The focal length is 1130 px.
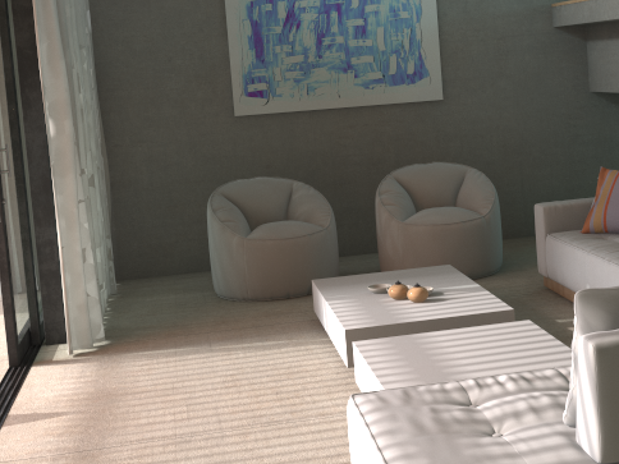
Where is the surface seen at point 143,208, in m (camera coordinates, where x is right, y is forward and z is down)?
(-1.31, 9.19, -0.19)

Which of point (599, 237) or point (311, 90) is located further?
point (311, 90)

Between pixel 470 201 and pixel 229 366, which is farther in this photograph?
pixel 470 201

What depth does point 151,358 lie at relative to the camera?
663 cm

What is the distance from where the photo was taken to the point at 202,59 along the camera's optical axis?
29.8 ft

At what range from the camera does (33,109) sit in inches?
276

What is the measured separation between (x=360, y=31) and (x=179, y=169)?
6.00ft

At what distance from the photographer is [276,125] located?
30.2ft

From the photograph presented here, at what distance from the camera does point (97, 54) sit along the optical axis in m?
8.98

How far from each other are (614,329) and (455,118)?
6.15m

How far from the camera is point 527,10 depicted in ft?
30.6

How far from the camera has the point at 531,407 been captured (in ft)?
12.4

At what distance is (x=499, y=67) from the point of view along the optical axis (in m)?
9.35

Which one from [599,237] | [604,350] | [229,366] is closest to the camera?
[604,350]

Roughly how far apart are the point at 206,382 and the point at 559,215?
2645mm

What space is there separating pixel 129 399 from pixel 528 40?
5078 mm

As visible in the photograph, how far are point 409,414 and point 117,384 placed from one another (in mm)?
2701

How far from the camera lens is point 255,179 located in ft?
28.0

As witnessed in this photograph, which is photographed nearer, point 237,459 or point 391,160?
point 237,459

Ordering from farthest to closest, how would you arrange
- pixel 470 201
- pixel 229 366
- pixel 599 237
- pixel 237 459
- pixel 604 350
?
pixel 470 201 > pixel 599 237 > pixel 229 366 > pixel 237 459 > pixel 604 350

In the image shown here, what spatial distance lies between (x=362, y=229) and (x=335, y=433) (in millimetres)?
4528

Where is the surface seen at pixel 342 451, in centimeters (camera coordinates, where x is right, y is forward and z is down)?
(14, 475, 91)

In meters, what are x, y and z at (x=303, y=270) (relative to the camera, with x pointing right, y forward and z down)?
(-0.03, 7.91, 0.26)
